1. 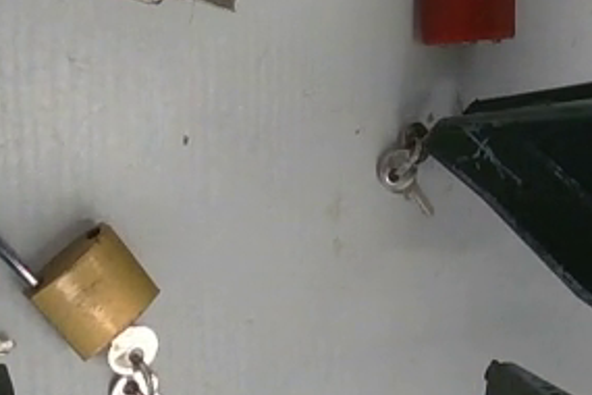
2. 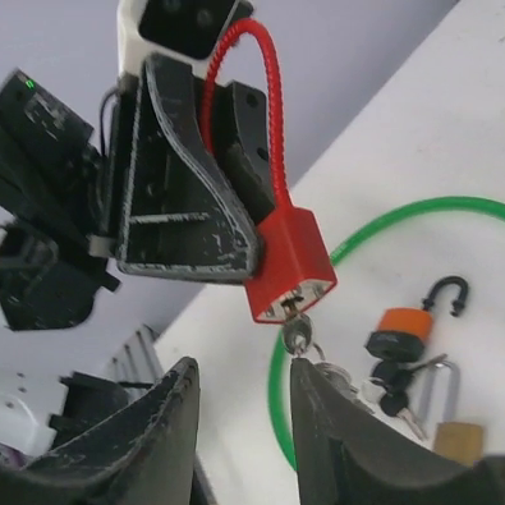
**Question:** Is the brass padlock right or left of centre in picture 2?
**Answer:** right

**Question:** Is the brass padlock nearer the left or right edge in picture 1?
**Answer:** left

